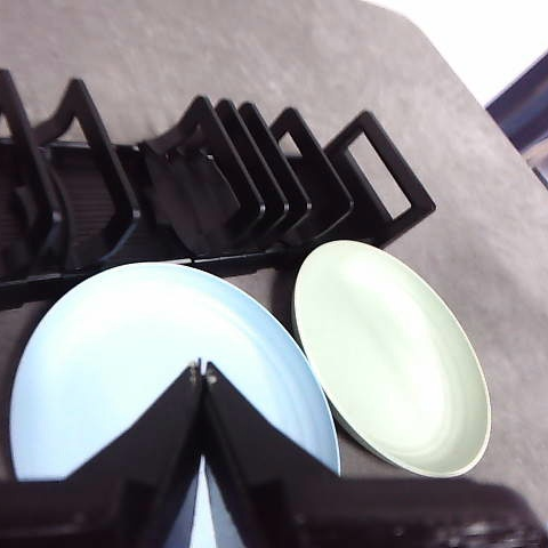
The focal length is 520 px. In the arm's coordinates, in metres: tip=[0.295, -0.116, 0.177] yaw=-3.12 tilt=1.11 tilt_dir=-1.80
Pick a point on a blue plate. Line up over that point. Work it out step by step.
Blue plate: at (158, 365)
Spot straight below the gripper: (44, 533)
Offset right in the image ≈ 0.051 m
Offset up in the image ≈ 0.101 m
Image right, in the arm's axes = (cos(yaw), sin(yaw)) = (cos(-3.12), sin(-3.12)) = (-1.000, -0.022)
Image up, in the arm's axes = (-sin(yaw), cos(yaw)) = (0.022, -1.000)
Move = offset right · image right + offset up · image up = 0.051 · (-1.000, -0.022) + 0.101 · (0.022, -1.000) = (-0.049, -0.102) m
Goal = tip + move = (0.295, -0.116) + (-0.049, -0.102) = (0.246, -0.218) m
Distance to move = √((-0.049)² + (-0.102)²) = 0.113 m
Lined up before the move (within 0.02 m)? 0.113 ≥ 0.02, so no
